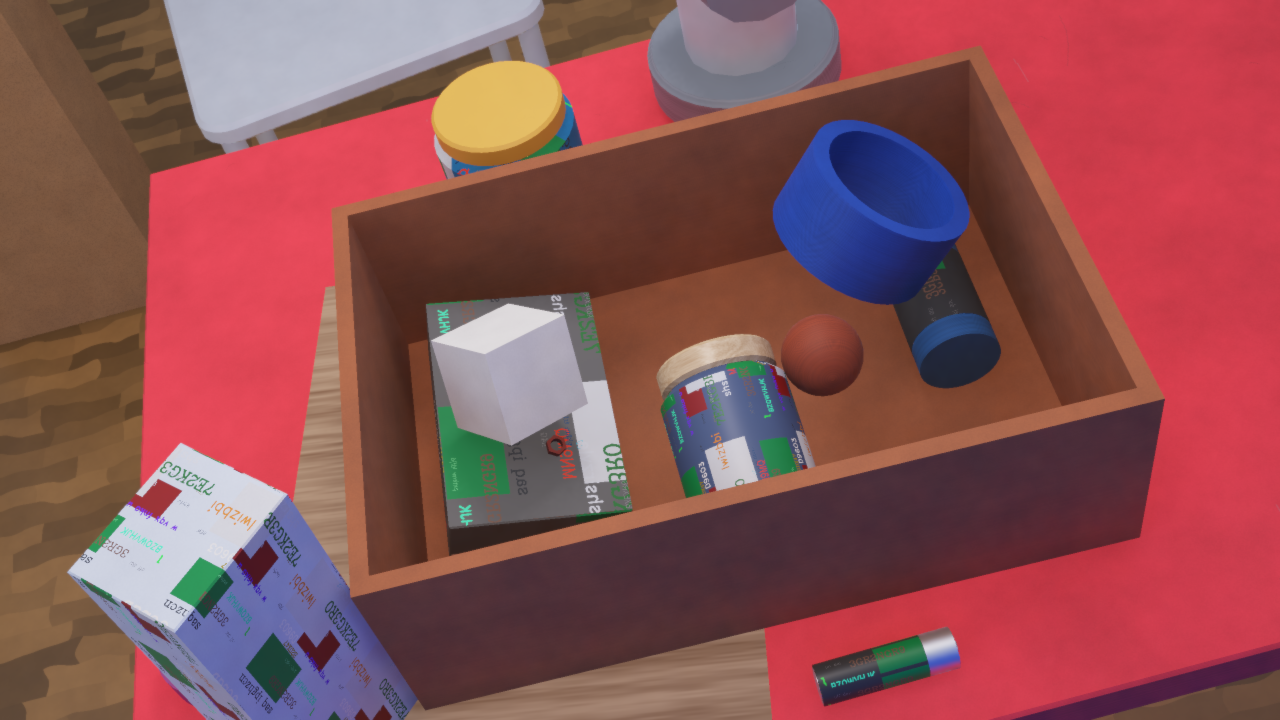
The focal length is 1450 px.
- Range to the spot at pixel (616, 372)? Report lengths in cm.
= 86.8
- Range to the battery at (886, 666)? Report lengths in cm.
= 70.3
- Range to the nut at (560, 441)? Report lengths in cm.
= 77.6
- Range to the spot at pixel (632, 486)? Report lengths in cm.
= 81.5
